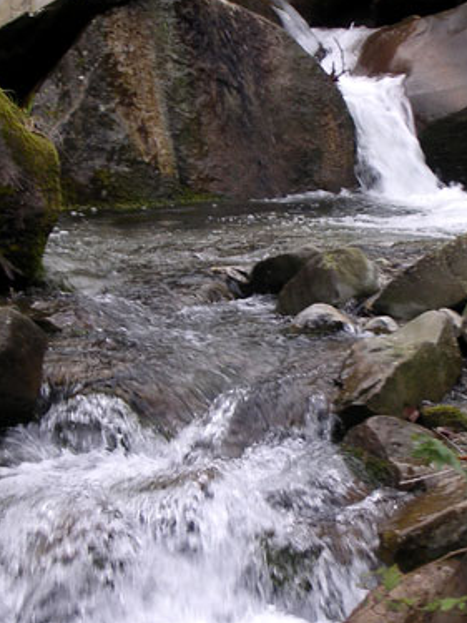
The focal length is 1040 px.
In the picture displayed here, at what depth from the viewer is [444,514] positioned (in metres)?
3.78

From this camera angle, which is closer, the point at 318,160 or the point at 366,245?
the point at 366,245

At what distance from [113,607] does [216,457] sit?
1076 mm

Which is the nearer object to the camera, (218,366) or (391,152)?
(218,366)

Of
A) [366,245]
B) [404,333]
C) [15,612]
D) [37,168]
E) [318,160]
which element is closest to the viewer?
[15,612]

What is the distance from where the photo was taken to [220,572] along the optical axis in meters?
3.94

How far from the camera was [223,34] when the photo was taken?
10.6 m

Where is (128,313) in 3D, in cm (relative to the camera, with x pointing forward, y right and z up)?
(633, -63, -1)

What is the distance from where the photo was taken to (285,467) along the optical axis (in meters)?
4.55

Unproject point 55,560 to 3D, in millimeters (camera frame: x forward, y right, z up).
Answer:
(3876, -662, -928)

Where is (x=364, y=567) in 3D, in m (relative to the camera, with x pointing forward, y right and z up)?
(3.90, 0.50, -0.97)

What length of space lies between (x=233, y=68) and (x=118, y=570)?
7.52 metres

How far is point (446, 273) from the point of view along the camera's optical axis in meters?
6.16

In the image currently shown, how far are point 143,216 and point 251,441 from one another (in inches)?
198

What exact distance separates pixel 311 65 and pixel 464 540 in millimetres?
8184

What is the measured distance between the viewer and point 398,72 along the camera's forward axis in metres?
11.8

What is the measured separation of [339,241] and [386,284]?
1.88m

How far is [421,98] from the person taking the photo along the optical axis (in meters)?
11.3

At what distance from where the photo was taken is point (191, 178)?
10.2 metres

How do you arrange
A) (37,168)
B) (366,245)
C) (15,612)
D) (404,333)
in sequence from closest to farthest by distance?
(15,612) → (404,333) → (37,168) → (366,245)

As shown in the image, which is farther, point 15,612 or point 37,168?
point 37,168

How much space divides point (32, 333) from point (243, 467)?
1138mm

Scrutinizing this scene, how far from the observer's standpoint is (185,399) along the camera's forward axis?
5123 mm
